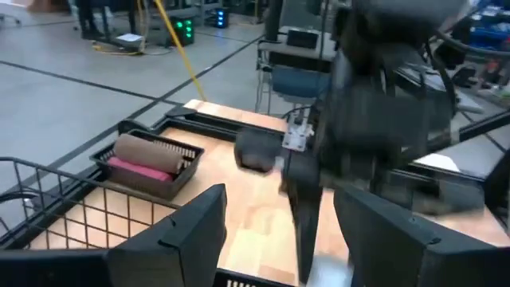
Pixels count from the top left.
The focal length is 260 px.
### From the middle of the image, which direction, right or left, should a sideways sweep go so that it meets the brown roll on its way to the border?
left

### If someone wants to set a spoon beside the brown roll on the same side as the gripper, which side, left or right, in the camera's view should they use?
right

